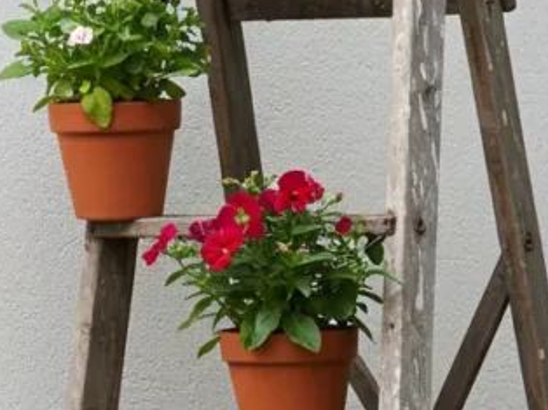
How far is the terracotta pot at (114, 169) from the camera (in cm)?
306.8
